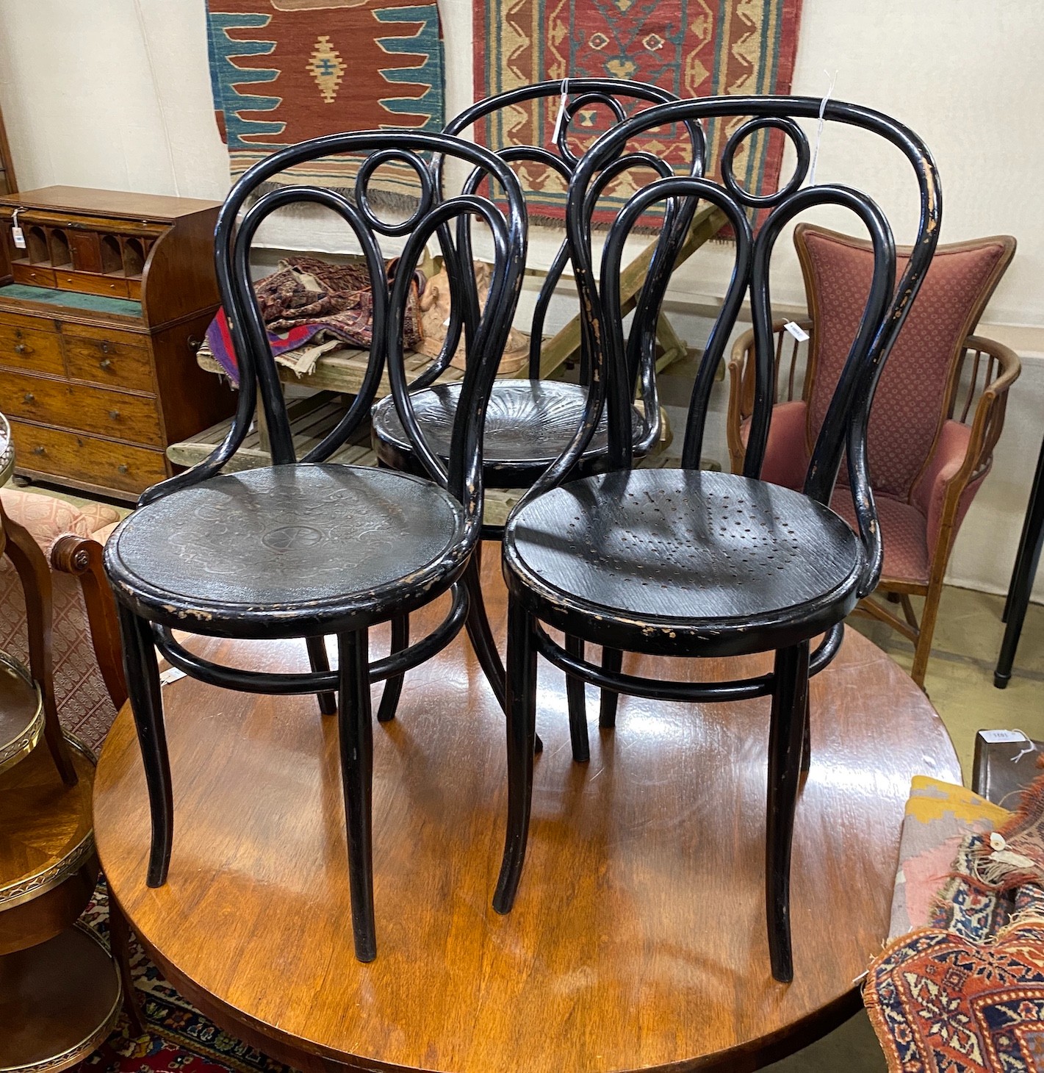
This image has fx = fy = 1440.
Given 4m, is the folded textile at 314,312 nearer the camera than that? Answer yes or no.
yes

Is the chair backrest at 754,281 at less than 2m from the camera? Answer yes or no.
yes

I'd like to know the distance between the chair backrest at 754,281 and the black bentwood chair at 713,522. Use meters. Roughly is fine.
0.3m

